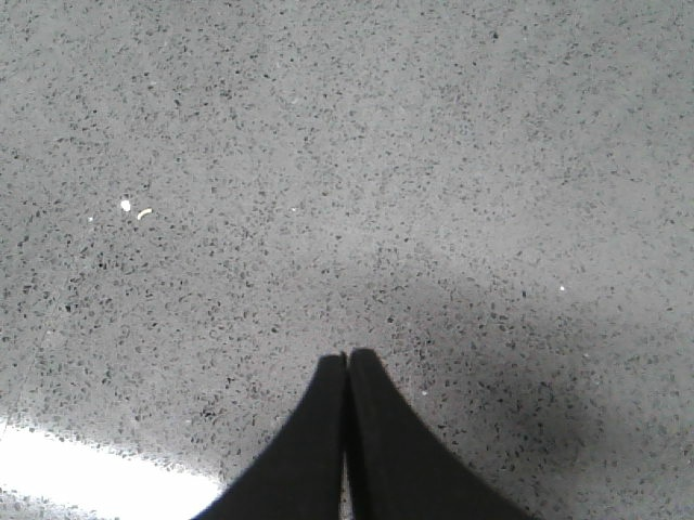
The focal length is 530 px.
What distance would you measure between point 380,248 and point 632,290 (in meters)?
0.128

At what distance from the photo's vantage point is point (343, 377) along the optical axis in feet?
0.328

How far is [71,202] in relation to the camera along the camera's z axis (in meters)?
0.270

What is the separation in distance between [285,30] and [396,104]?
0.258ft

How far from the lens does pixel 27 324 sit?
0.250 m

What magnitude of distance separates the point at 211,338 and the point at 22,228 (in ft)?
0.363

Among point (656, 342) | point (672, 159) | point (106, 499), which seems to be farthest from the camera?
point (672, 159)

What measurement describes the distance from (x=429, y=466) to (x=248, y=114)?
251 mm

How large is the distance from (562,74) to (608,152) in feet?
0.176

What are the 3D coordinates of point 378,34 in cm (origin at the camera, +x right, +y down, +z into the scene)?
(1.6, -12.5, 31.1)

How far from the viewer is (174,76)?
0.971ft

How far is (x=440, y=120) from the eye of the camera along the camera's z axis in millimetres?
295

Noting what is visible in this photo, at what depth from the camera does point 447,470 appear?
0.071 m

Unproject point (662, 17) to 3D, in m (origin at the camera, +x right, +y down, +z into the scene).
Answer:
(0.188, -0.140, 0.324)

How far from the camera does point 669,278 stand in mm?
271

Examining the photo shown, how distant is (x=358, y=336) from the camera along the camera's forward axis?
256mm

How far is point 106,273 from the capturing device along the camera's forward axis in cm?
26.0

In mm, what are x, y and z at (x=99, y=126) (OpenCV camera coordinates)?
(-134, -65, 284)

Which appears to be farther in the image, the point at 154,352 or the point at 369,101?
the point at 369,101

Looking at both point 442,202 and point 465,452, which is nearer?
point 465,452

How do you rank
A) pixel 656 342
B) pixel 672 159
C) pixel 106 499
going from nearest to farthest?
pixel 106 499, pixel 656 342, pixel 672 159

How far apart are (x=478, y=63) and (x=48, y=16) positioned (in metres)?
0.247
